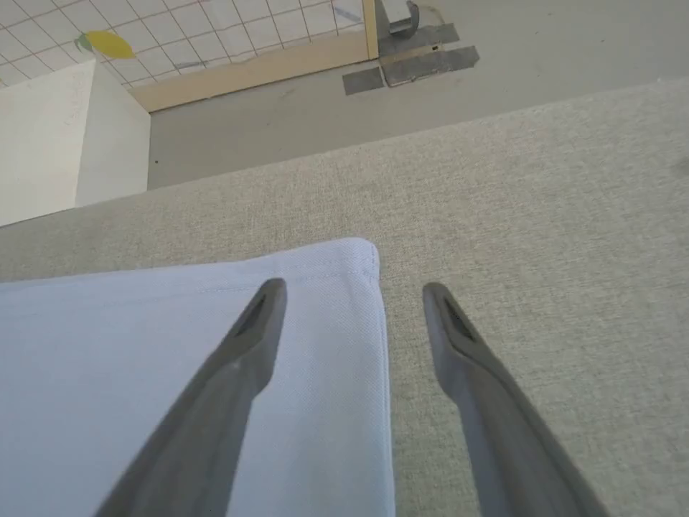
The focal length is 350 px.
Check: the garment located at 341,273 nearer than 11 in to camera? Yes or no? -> yes
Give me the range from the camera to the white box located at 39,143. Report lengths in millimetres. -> about 544 mm
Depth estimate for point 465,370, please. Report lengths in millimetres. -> about 77 mm
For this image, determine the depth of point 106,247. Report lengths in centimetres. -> about 20.4 cm
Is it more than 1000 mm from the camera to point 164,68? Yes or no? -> no
